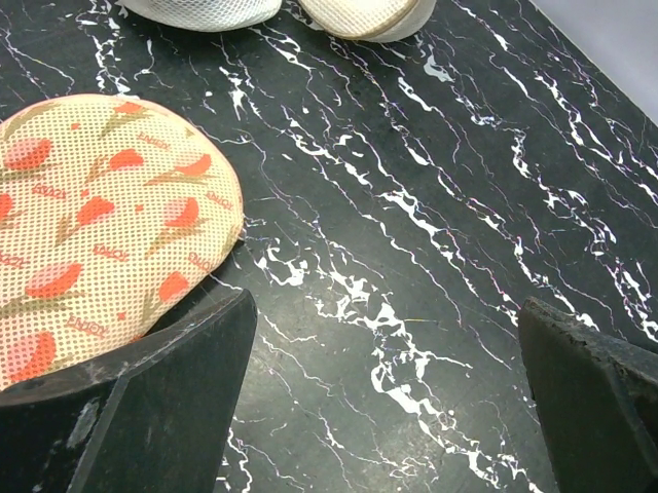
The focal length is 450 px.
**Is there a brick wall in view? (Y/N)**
N

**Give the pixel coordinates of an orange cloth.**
(75, 227)

